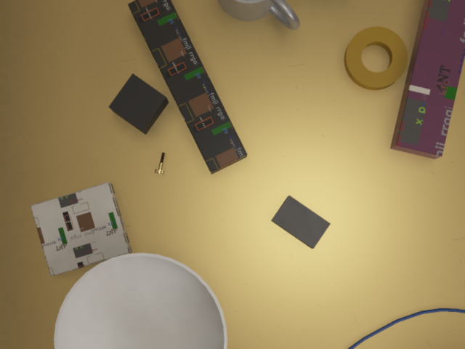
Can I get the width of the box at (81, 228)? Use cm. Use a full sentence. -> The width of the box at (81, 228) is 8.5 cm.
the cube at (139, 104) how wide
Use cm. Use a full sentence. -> The true width of the cube at (139, 104) is 4.8 cm.
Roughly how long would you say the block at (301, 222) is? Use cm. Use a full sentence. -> Measured along its longest side, the block at (301, 222) is about 5.1 cm.
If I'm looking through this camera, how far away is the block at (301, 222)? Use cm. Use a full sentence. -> The camera sees the block at (301, 222) at a depth of 100.0 cm.
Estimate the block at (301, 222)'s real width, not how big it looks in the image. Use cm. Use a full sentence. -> The real-world width of the block at (301, 222) is close to 3.1 cm.
